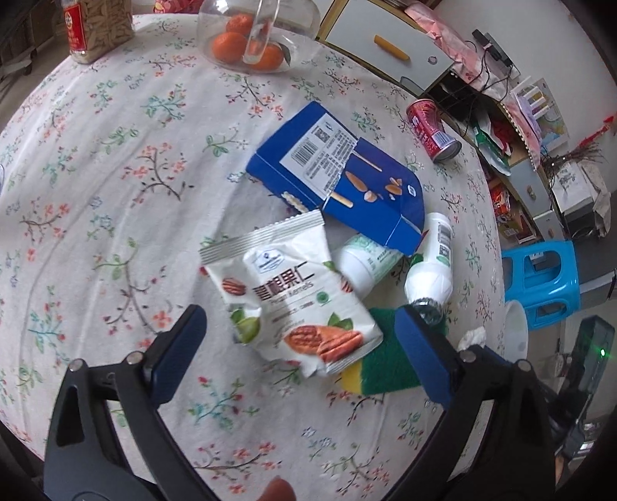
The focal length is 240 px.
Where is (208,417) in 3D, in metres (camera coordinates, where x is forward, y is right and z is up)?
(0.106, -0.055, -0.105)

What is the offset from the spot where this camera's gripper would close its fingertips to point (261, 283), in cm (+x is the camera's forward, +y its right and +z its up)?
(0.9, -2.3, 1.0)

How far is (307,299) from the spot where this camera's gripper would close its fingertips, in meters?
0.006

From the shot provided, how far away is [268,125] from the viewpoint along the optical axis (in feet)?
0.600

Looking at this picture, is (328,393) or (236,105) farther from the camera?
(236,105)

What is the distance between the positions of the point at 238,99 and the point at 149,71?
0.113 m

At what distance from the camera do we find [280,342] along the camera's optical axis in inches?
4.98

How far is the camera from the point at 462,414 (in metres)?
0.040

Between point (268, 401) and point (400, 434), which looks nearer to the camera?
point (268, 401)

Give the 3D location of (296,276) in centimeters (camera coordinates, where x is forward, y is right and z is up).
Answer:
(13.3, -0.2, -1.9)

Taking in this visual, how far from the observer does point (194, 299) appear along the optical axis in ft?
0.413

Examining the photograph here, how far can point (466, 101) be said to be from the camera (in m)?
0.556

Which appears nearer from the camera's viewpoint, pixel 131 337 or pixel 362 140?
pixel 131 337

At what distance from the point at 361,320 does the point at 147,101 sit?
0.782 ft

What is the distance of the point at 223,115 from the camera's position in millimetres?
170

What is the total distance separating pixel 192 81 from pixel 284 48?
0.104 metres

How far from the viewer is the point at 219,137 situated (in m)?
0.163

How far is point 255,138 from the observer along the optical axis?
174 mm

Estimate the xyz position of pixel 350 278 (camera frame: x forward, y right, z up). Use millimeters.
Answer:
(133, 29, -21)

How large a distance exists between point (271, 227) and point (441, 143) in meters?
0.246

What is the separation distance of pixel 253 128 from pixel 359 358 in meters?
0.185

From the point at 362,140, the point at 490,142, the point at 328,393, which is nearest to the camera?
the point at 328,393

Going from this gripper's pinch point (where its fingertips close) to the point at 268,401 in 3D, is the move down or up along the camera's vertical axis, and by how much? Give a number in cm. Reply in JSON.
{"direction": "down", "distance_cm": 6.6}

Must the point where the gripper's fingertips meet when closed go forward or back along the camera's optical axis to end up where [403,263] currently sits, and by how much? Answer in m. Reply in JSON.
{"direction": "forward", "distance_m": 0.067}

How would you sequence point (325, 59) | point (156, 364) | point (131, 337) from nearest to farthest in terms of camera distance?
point (156, 364)
point (131, 337)
point (325, 59)

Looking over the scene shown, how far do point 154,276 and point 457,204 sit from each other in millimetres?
338

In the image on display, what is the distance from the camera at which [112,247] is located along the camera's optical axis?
0.375ft
